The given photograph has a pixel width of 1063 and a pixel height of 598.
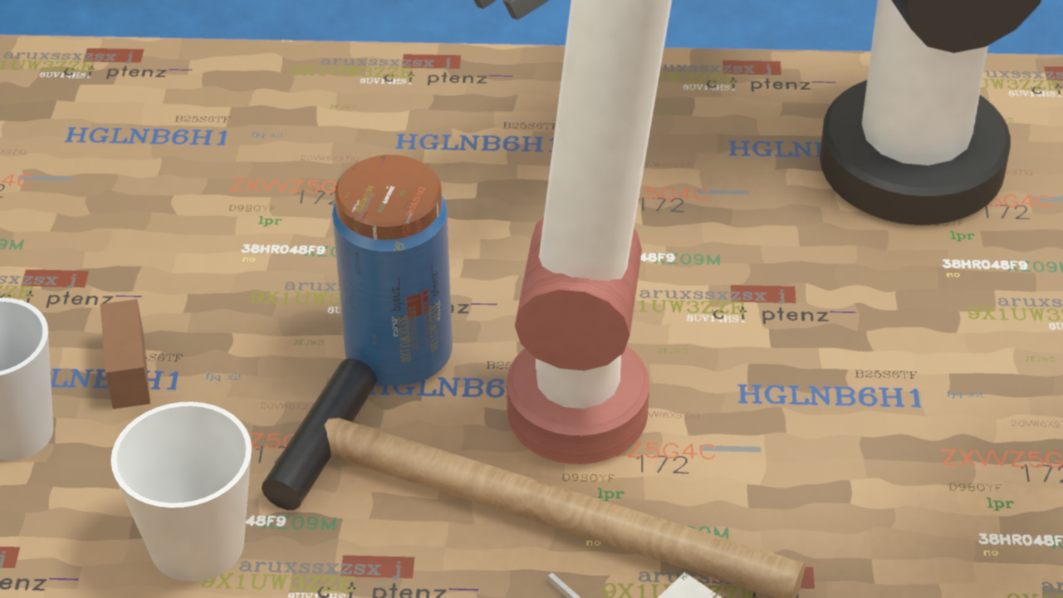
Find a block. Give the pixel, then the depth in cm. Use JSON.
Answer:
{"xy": [124, 354], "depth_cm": 144.8}

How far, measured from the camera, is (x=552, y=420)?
1405 mm

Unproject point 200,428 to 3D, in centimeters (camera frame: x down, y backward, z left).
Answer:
(7.8, -135.8, 19.8)

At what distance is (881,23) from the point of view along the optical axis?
151.7cm

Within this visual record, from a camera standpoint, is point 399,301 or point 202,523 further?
point 399,301

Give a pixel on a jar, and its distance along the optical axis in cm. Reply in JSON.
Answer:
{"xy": [394, 267], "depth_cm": 139.1}

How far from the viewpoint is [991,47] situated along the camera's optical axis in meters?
3.045

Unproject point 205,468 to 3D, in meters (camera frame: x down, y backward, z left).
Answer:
(0.103, -1.377, 0.198)

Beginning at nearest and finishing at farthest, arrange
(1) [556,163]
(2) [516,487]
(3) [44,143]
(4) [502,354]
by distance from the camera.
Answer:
(1) [556,163], (2) [516,487], (4) [502,354], (3) [44,143]

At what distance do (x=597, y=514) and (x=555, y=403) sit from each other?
0.085m

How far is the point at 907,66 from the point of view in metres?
1.517

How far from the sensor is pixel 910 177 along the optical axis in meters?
1.562

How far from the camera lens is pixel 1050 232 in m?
1.573

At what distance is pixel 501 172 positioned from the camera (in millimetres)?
1620

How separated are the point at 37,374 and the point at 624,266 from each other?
365 millimetres

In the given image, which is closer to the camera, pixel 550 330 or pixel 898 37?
pixel 550 330

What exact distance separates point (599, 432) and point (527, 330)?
0.303 ft

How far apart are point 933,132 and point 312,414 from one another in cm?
46.8

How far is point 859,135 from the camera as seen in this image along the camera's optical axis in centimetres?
159.3
